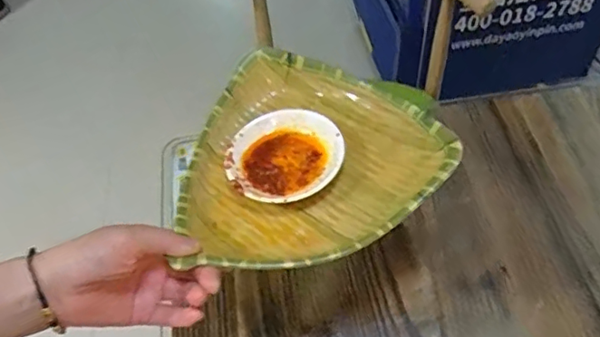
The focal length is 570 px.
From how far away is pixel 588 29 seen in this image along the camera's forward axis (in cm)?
140.7

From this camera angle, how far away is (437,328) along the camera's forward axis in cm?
55.4

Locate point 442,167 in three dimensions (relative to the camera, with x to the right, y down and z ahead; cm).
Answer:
(10.8, -0.1, 42.9)

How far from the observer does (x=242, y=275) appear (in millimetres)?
576

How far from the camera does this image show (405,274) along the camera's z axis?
585mm

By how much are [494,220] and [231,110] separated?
11.98 inches

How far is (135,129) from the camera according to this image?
2.095 metres

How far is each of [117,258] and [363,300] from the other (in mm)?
275

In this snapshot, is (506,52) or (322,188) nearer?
(322,188)

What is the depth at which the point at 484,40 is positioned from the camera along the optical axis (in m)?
1.384

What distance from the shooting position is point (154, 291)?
426 mm

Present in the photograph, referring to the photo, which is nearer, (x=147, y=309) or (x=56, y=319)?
(x=56, y=319)

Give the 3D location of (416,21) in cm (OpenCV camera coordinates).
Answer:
(28.1, -35.5, 137.4)

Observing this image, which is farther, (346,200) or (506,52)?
(506,52)

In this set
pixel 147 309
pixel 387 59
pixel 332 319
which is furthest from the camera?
pixel 387 59

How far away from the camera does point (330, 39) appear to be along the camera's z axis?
1729 millimetres

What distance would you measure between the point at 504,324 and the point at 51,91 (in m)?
1.814

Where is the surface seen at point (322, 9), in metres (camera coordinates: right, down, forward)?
(0.064, -0.459, 1.645)

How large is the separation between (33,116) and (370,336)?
1.805m

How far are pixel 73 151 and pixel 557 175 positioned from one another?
1882mm

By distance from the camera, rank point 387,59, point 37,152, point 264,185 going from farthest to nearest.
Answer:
point 37,152 → point 387,59 → point 264,185

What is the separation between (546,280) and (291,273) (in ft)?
0.846

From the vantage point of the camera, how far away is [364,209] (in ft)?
1.486
